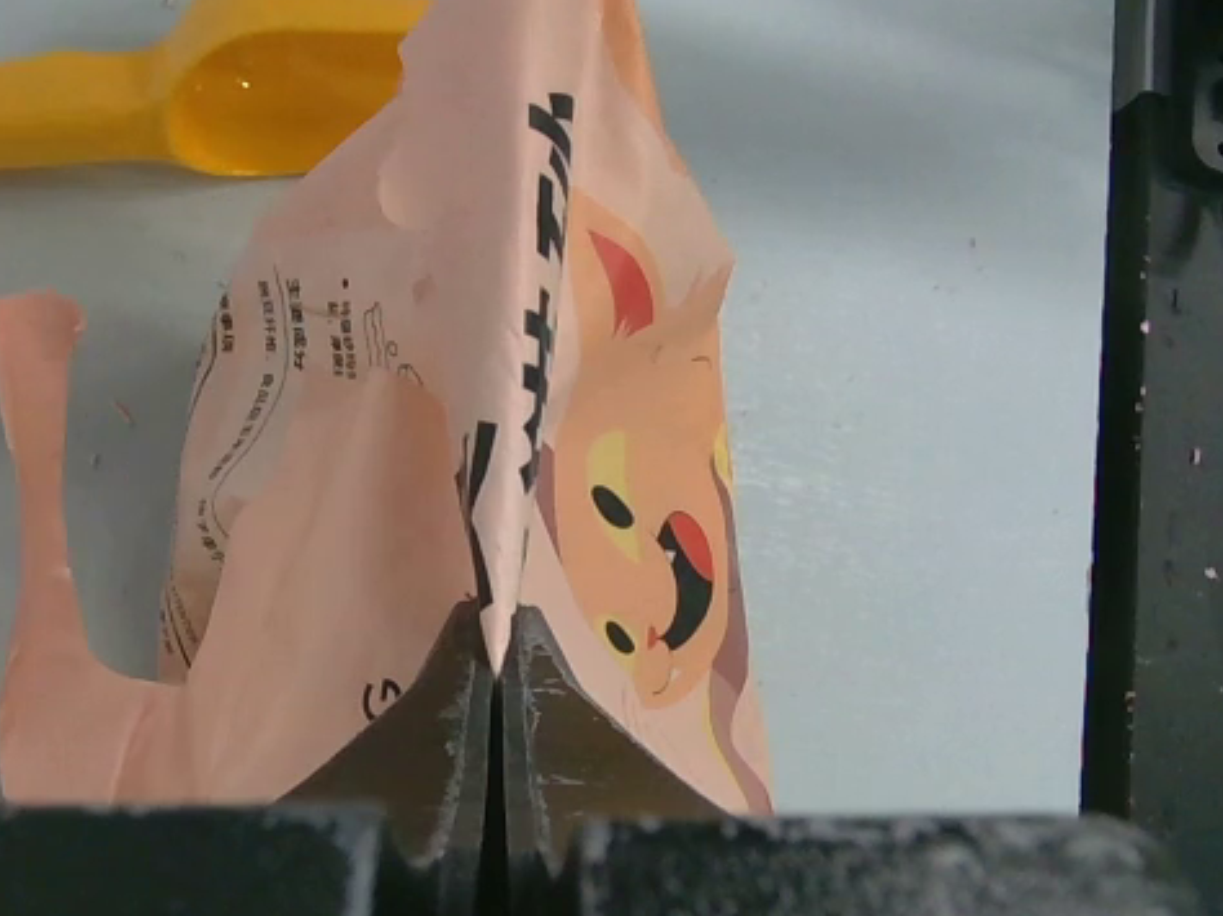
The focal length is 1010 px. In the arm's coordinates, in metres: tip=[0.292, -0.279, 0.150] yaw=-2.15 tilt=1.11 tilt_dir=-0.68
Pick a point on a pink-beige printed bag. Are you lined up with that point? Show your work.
Pink-beige printed bag: pixel (457, 396)
Going straight down, the gripper lands at: (496, 613)
Error right in the image ≈ -0.008 m
Error up in the image ≈ 0.027 m
Image right, in the arm's axes = (cos(yaw), sin(yaw)) = (cos(-2.15), sin(-2.15)) = (-0.547, -0.837)
Image up, in the arm's axes = (-sin(yaw), cos(yaw)) = (0.837, -0.547)
Move = error right · image right + error up · image up = -0.008 · (-0.547, -0.837) + 0.027 · (0.837, -0.547) = (0.027, -0.008) m
Target = tip + move = (0.292, -0.279) + (0.027, -0.008) = (0.319, -0.287) m
Length of the move = √(0.027² + (-0.008)²) = 0.028 m
Lined up (within 0.02 m)? 0.028 ≥ 0.02, so no
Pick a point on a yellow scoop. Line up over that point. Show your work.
Yellow scoop: pixel (274, 65)
Going straight down, the gripper lands at: (496, 613)
Error right in the image ≈ -0.041 m
Error up in the image ≈ 0.154 m
Image right, in the arm's axes = (cos(yaw), sin(yaw)) = (cos(-2.15), sin(-2.15)) = (-0.547, -0.837)
Image up, in the arm's axes = (-sin(yaw), cos(yaw)) = (0.837, -0.547)
Move = error right · image right + error up · image up = -0.041 · (-0.547, -0.837) + 0.154 · (0.837, -0.547) = (0.151, -0.050) m
Target = tip + move = (0.292, -0.279) + (0.151, -0.050) = (0.443, -0.329) m
Length of the move = √(0.151² + (-0.050)²) = 0.159 m
Lined up before the move (within 0.02 m)? 0.159 ≥ 0.02, so no
